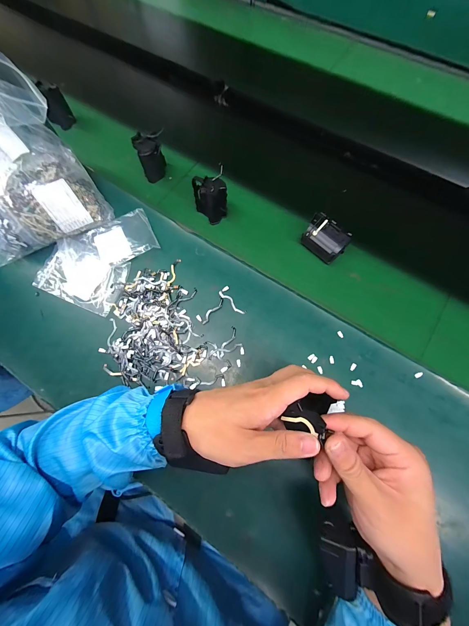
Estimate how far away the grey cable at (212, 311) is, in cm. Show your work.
Opposite edges: (223, 299), (202, 323)
Physical size ≈ 4.9 cm
Size in the image = √((223 - 202)² + (323 - 299)²) = 32 px
Focal length ≈ 250 px
Depth = focal length × physical size / size in the image = 250 × 4.9 / 32 = 38.3 cm
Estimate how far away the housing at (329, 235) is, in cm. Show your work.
Opposite edges: (308, 226), (343, 252)
Physical size ≈ 7.1 cm
Size in the image = √((343 - 308)² + (252 - 226)²) = 44 px
Depth = focal length × physical size / size in the image = 250 × 7.1 / 44 = 40.3 cm
